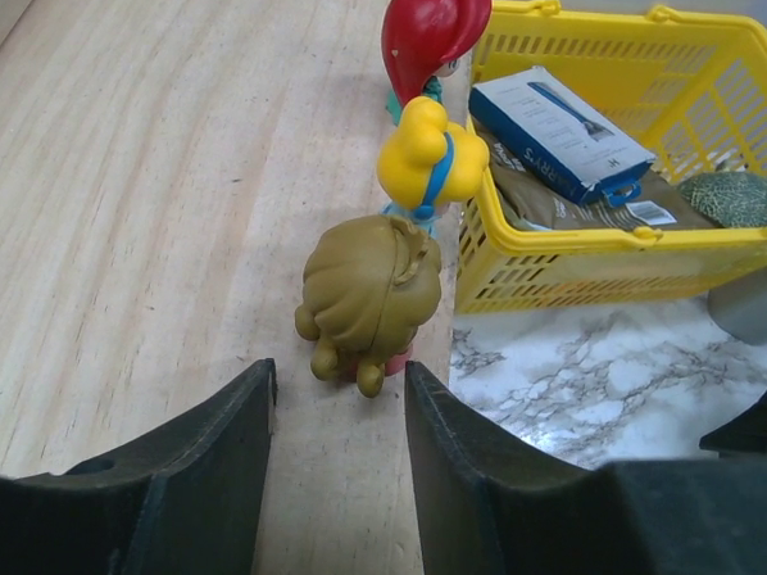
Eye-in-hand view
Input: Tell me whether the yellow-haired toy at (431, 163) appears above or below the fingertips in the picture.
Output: above
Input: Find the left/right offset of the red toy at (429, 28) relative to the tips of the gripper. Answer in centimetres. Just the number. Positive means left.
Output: -3.0
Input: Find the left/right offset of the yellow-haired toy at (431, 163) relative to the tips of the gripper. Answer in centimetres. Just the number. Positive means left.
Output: -2.6
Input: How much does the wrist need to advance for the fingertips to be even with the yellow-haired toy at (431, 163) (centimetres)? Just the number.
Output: 3.9
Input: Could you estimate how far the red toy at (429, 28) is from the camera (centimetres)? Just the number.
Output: 16.9
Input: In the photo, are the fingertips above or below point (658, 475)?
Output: above
